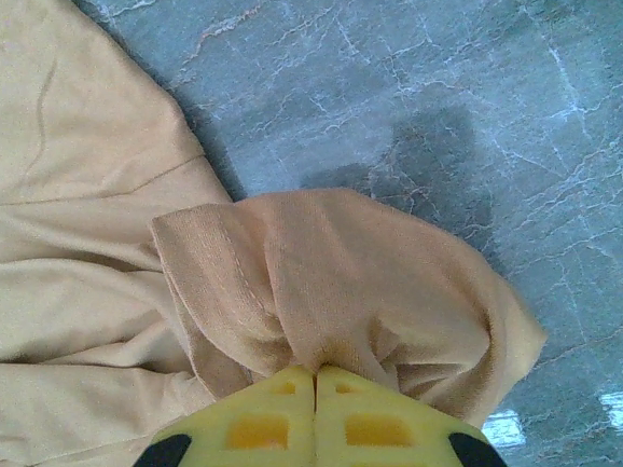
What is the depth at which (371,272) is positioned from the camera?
11.0 cm

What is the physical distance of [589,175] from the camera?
0.466 ft

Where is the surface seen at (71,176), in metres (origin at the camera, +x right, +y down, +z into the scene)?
(-0.113, -0.027, 0.198)

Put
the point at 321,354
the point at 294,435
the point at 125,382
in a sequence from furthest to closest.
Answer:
the point at 125,382, the point at 321,354, the point at 294,435

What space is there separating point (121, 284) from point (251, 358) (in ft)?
0.362

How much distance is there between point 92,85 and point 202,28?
0.189 ft

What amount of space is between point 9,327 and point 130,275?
0.321 feet

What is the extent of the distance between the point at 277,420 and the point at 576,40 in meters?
0.147

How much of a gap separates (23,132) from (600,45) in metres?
0.241

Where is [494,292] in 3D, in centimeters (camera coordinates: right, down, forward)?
(5.1, 1.7, 11.7)

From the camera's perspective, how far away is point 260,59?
0.163 metres

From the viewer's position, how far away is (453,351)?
10.8cm

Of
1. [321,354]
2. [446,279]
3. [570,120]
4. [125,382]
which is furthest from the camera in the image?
[125,382]

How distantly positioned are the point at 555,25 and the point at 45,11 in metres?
0.202

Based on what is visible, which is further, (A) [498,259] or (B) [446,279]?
(A) [498,259]

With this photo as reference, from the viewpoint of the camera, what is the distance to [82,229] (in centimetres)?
19.9

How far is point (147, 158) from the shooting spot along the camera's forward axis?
181mm

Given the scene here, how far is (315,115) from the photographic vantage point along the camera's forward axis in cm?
16.2

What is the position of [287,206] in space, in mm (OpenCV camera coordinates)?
(-7, -7, 115)

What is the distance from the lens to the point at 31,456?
0.714ft

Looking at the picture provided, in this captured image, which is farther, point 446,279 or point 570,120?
point 570,120

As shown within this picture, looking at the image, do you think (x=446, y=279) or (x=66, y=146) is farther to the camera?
(x=66, y=146)

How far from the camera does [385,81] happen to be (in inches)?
6.02
